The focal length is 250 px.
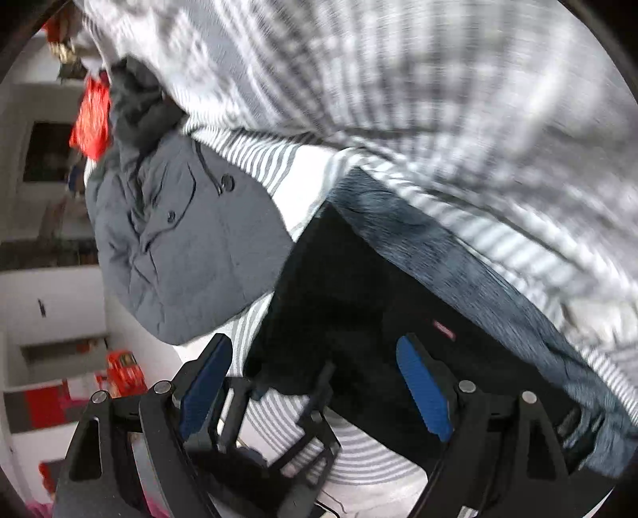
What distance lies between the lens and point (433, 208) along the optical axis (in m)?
0.167

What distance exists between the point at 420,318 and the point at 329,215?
11.7 cm

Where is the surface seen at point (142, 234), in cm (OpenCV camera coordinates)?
(-38.4, -7.9, 44.2)

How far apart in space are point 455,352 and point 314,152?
0.756 feet

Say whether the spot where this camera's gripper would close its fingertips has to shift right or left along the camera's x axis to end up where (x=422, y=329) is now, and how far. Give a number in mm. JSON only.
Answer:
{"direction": "right", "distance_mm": 88}

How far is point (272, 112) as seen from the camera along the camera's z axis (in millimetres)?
162

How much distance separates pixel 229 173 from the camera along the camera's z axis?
0.310 m

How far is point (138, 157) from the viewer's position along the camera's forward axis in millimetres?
390

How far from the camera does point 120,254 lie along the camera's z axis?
443 millimetres

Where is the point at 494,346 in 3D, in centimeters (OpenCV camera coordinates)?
(15.1, 6.5, 16.1)

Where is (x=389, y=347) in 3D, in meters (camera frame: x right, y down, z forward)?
(0.063, 0.066, 0.199)

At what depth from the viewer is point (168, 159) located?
1.244ft

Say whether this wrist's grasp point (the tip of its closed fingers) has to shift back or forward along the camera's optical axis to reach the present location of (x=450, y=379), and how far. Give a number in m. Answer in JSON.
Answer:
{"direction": "back", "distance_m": 0.054}

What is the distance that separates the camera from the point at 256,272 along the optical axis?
274mm

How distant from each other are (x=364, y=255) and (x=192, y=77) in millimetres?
276

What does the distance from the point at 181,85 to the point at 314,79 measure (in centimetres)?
25.3

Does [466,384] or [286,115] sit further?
[286,115]

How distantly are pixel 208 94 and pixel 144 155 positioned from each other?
0.318 metres

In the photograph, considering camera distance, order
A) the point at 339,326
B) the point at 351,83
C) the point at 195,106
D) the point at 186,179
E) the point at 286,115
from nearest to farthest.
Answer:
the point at 351,83 → the point at 286,115 → the point at 339,326 → the point at 195,106 → the point at 186,179

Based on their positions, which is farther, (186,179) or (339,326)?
(186,179)

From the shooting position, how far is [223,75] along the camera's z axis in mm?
153

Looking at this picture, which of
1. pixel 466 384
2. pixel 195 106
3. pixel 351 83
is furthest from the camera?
pixel 195 106

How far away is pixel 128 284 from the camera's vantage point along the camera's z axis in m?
0.426

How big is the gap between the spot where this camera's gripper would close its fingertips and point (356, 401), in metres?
0.111

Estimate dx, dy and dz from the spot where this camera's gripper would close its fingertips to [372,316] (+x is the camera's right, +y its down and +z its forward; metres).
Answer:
(0.047, 0.003, 0.075)

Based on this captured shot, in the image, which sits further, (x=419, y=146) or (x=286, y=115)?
(x=286, y=115)

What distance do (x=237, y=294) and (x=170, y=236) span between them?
20.2cm
